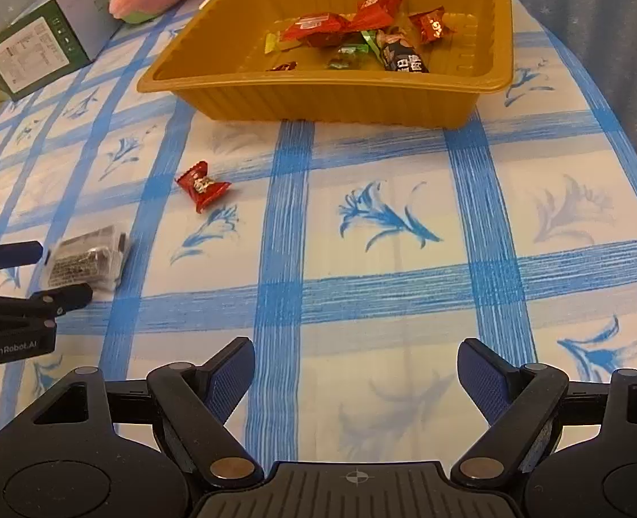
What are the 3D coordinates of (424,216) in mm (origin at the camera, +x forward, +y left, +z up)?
(246, -62, 25)

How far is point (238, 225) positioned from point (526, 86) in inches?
9.36

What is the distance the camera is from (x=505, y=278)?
0.21 metres

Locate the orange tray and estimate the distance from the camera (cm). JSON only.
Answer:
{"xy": [334, 100], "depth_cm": 27.1}

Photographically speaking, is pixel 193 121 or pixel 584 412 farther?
pixel 193 121

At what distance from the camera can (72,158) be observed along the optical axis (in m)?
0.40

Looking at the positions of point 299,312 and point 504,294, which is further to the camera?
point 299,312

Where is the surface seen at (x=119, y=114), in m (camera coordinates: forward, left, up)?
(0.410, 0.219, 0.153)

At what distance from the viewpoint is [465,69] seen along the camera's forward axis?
30.0 cm

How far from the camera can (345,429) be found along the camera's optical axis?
197 millimetres

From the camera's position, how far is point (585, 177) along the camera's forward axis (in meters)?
0.23

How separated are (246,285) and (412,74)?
15.7 cm

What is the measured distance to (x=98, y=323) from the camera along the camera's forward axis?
274 mm

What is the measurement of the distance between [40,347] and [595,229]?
1.073 feet

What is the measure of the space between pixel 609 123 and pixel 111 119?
47.0 cm

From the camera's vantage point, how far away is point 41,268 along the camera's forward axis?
0.32m

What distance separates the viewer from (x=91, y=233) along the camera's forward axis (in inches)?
12.22

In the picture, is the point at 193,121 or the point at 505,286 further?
the point at 193,121
